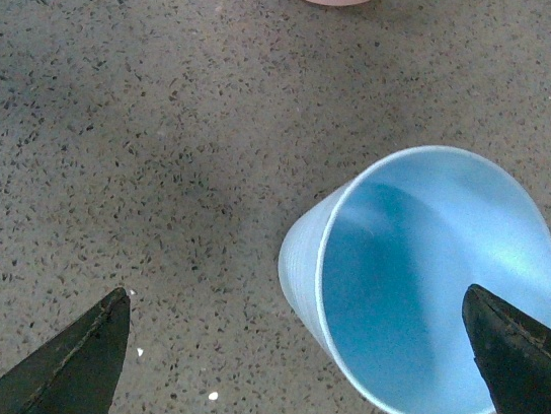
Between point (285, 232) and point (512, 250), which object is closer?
point (512, 250)

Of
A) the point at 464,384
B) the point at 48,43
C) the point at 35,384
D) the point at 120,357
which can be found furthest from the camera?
the point at 48,43

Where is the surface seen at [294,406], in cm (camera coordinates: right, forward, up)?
(0.8, 18.1, -9.0)

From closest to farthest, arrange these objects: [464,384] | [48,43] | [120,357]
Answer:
1. [120,357]
2. [464,384]
3. [48,43]

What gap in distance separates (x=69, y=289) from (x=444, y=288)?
0.15 m

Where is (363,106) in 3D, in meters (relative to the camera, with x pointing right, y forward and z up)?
(0.045, 0.207, 0.052)

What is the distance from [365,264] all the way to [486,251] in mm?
62

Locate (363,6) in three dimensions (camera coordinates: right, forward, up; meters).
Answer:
(0.046, 0.215, 0.106)

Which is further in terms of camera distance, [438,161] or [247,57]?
[247,57]

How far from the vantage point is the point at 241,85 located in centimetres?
19.2

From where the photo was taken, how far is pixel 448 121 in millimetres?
220

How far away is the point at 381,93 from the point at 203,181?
0.10 m

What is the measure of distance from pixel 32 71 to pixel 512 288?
20.1cm

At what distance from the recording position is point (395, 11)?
0.719ft

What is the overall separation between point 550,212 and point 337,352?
190mm

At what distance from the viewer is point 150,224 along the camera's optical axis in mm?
174

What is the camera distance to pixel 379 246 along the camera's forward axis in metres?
0.19

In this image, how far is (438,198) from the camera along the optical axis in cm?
14.2

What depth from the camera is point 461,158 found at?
0.394 ft

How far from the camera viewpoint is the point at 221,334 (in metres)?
0.18

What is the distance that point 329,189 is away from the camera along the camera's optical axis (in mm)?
197

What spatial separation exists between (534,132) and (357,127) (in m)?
0.11
